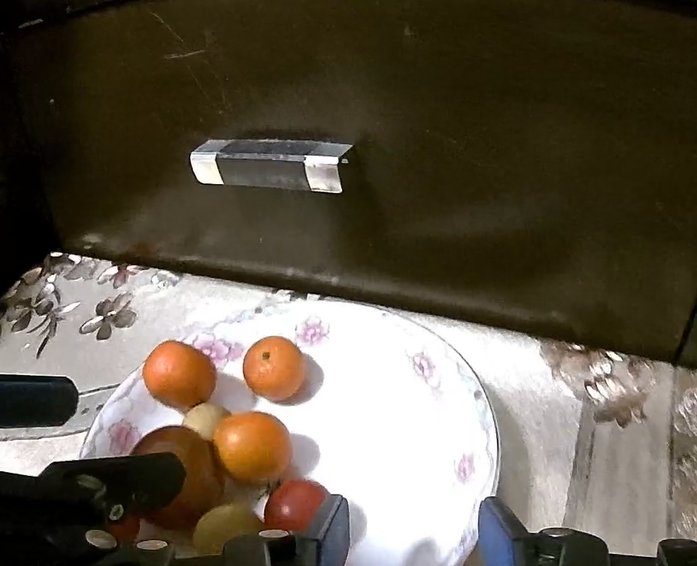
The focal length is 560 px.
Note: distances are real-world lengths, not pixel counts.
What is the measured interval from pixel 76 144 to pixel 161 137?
0.083 m

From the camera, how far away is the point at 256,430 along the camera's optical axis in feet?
0.713

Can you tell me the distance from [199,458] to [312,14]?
0.648 feet

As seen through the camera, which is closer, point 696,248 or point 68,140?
point 696,248

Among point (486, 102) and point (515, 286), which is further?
point (515, 286)

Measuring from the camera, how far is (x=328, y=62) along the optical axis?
24.8 centimetres

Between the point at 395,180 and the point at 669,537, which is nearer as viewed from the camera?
the point at 669,537

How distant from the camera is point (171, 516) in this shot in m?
0.196

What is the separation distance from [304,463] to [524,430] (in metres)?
0.101

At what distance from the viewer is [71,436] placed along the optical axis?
270 millimetres

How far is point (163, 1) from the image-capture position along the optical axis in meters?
0.259

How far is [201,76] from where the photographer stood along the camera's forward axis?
0.279 m

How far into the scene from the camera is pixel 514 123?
0.752 ft

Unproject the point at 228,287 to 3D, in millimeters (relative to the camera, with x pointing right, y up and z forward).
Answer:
(-76, -2, 347)

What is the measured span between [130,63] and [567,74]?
234mm

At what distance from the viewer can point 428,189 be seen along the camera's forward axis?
0.265 metres

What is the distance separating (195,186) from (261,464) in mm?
180

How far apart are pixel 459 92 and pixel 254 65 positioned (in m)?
0.103

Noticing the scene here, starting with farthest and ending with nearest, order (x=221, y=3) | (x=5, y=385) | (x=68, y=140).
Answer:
(x=68, y=140) > (x=221, y=3) > (x=5, y=385)

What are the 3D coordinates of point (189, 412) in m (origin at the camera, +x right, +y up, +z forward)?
(-0.073, -0.056, 0.240)

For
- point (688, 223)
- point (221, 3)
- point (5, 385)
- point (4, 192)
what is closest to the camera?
point (5, 385)

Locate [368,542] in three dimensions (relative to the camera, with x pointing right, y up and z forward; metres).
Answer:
(0.006, -0.099, 0.197)

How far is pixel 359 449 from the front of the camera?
23.6 centimetres
